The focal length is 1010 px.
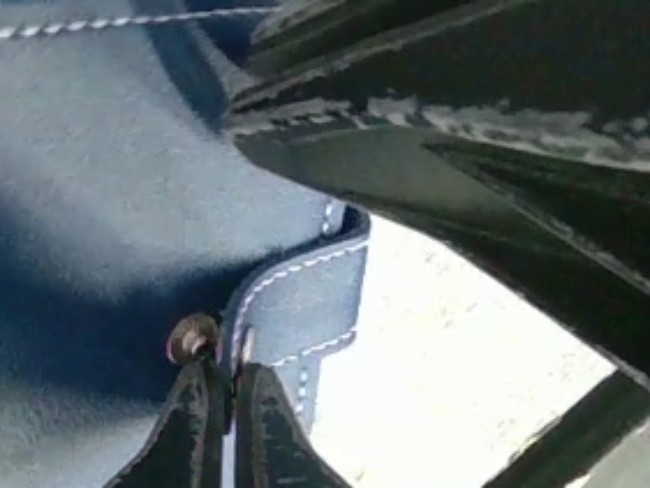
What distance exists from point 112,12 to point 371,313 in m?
0.093

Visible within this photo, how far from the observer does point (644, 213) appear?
92 millimetres

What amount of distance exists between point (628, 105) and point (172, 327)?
0.092 m

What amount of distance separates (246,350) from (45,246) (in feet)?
0.118

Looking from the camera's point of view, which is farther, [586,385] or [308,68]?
[586,385]

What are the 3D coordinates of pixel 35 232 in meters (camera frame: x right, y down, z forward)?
(-0.037, -0.001, 0.126)

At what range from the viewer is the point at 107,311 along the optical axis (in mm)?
137

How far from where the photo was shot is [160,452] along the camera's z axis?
0.342ft

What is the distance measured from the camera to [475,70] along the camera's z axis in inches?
3.22

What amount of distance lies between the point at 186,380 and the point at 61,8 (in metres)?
0.051

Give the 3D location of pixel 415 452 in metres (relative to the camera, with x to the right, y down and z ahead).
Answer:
(0.020, 0.047, 0.229)

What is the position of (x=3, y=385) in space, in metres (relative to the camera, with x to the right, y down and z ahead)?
(-0.044, 0.019, 0.133)

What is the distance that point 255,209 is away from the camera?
14.2cm

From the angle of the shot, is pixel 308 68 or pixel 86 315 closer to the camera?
pixel 308 68

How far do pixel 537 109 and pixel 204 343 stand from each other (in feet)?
0.277

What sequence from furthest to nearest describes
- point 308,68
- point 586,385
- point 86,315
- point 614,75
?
point 586,385 → point 86,315 → point 308,68 → point 614,75

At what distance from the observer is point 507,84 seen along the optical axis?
0.077 meters

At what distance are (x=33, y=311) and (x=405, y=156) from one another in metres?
0.057

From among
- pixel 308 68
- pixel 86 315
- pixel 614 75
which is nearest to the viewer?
pixel 614 75

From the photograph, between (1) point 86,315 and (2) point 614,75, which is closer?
(2) point 614,75

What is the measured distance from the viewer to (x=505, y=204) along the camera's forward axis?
0.108m

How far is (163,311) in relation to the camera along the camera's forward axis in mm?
142

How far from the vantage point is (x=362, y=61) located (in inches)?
3.89
